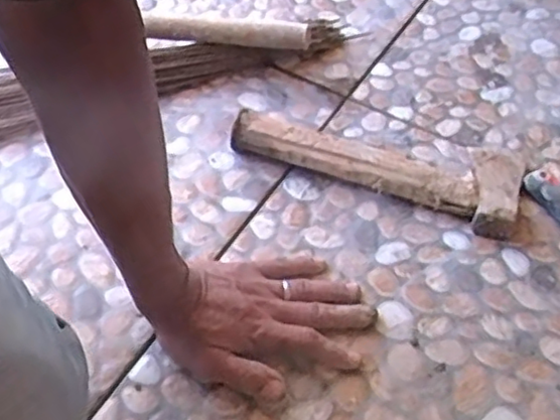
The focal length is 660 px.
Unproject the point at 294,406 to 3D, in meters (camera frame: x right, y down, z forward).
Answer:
(0.011, 0.142, 0.478)

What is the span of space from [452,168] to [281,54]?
0.711 feet

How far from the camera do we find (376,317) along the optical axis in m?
0.514

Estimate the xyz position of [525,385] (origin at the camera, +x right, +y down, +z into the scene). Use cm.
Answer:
(18.4, 13.1, 48.7)

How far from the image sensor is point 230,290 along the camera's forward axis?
1.655ft

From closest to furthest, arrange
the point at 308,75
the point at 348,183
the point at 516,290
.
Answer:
the point at 516,290
the point at 348,183
the point at 308,75

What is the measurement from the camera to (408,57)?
718 millimetres

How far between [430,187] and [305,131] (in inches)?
4.90

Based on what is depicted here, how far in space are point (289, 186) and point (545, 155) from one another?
0.250 meters

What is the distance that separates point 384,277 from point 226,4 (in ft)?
1.305

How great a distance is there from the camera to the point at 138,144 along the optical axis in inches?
15.26

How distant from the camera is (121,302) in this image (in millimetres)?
530

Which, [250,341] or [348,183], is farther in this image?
[348,183]

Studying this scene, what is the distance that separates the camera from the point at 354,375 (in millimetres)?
491

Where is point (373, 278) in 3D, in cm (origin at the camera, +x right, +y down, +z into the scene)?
(7.7, 5.6, 54.2)

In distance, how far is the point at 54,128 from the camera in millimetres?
380

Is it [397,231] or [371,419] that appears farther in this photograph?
[397,231]

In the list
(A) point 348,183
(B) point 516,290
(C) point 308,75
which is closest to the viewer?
(B) point 516,290

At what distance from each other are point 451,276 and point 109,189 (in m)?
0.289

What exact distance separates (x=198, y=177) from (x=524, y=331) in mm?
307

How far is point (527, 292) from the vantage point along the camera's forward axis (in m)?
0.535

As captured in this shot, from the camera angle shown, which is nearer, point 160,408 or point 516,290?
point 160,408

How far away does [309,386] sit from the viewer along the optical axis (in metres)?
0.486
